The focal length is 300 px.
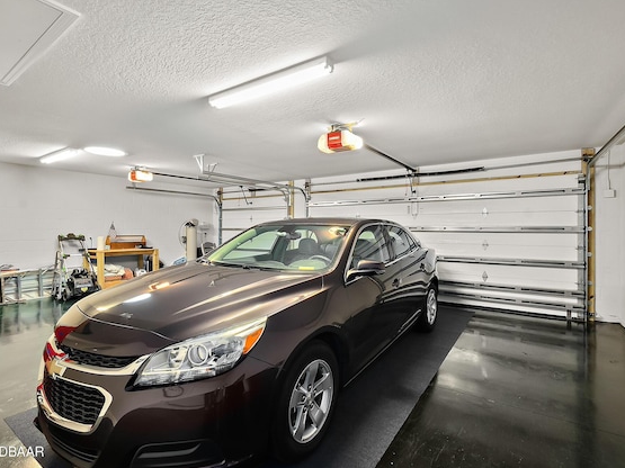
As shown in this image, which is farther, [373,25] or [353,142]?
[353,142]

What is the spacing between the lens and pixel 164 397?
128 cm

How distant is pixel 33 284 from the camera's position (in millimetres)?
6179

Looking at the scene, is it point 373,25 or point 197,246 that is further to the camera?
point 197,246

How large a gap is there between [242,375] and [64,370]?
0.84m

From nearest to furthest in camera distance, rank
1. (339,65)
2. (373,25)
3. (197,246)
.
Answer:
1. (373,25)
2. (339,65)
3. (197,246)

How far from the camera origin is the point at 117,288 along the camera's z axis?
2034 mm

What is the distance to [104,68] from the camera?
92.0 inches

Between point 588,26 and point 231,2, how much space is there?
82.3 inches

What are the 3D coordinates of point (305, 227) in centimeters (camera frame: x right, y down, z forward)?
(-6, -6, 282)

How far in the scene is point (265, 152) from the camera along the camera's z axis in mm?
4956

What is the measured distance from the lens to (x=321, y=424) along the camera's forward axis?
1858 millimetres

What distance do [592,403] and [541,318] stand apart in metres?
2.66

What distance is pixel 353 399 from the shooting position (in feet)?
7.84

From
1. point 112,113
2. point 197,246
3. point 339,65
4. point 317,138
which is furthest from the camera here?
point 197,246

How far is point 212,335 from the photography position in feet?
4.65

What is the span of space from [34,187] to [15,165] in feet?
1.56

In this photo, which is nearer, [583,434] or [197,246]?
[583,434]

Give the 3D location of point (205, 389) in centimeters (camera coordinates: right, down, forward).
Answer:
(-46, 67, 131)

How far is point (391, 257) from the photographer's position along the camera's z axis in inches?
118

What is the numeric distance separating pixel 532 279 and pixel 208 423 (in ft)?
17.6

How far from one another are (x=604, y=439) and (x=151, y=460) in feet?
8.74

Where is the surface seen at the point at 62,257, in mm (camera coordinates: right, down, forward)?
(-4912, 453, 5993)
